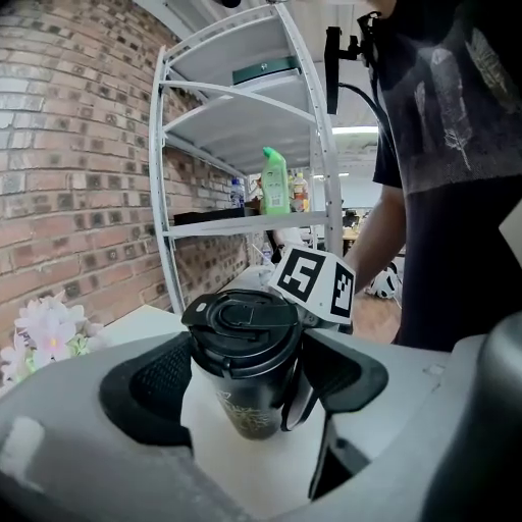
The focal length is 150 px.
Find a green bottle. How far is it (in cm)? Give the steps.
Pixel: (273, 183)
Edges: (261, 181), (288, 181)
Apparent size = 288 − 261 = 27 px
Real size ≈ 8.4 cm
Distance from the camera = focal length × real size ÷ apparent size = 150 × 8.4 ÷ 27 = 46.7 cm
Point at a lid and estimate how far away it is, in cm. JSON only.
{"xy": [244, 318], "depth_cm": 10.9}
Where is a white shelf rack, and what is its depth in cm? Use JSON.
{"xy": [244, 152], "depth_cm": 79.1}
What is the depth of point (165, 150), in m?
0.558
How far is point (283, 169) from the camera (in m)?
0.437
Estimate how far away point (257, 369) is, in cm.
8.9
